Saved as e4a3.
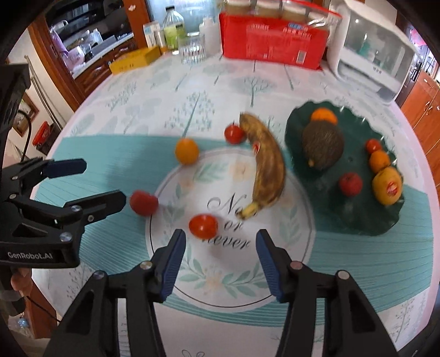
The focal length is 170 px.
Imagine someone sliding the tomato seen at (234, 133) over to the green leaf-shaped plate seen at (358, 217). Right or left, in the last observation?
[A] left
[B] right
[B]
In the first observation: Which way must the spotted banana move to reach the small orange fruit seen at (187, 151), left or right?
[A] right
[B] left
[B]
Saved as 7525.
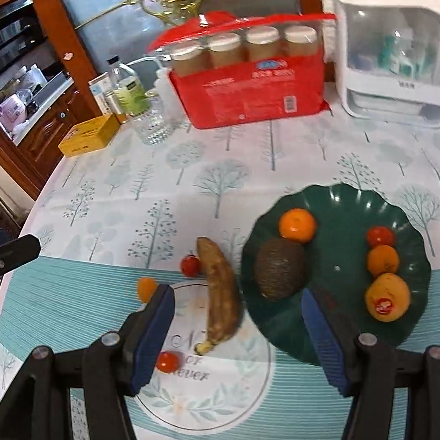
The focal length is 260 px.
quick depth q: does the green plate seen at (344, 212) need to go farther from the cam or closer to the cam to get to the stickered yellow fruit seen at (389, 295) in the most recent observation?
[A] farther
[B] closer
[B]
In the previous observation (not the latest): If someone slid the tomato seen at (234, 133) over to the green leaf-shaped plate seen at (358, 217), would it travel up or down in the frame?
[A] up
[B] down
[B]
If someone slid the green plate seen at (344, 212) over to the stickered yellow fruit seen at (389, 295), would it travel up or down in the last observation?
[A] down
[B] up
[A]
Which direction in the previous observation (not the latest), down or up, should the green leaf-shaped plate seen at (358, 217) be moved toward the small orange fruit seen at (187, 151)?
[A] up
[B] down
[A]
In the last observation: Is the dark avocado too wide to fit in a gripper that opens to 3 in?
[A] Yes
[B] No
[B]
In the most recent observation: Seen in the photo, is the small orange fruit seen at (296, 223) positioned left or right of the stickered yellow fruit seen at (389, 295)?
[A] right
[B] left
[B]
